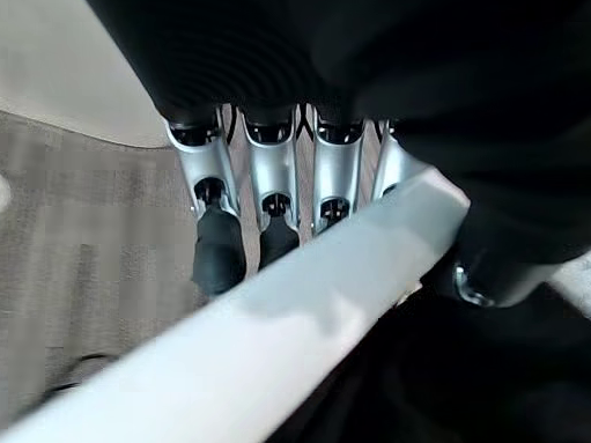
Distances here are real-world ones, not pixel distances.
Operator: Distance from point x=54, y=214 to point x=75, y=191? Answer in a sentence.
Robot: Between point x=75, y=191 and point x=54, y=214, the distance is 7.0 centimetres.
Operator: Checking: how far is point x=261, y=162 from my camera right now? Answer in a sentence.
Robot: Measured from the camera, point x=261, y=162 is 14.1 centimetres away.
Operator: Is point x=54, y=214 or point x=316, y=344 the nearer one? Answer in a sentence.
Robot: In the comparison between point x=54, y=214 and point x=316, y=344, the closer to the camera is point x=316, y=344.
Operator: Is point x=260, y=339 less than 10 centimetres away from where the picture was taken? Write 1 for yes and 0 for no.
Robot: 1
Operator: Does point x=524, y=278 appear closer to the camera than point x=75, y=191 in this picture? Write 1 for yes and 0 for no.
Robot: 1
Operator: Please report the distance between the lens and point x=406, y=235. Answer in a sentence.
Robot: The camera sees point x=406, y=235 at a depth of 9.2 centimetres.
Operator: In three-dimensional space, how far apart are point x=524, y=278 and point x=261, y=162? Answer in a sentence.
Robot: The vector from point x=524, y=278 to point x=261, y=162 has a length of 9.5 centimetres.
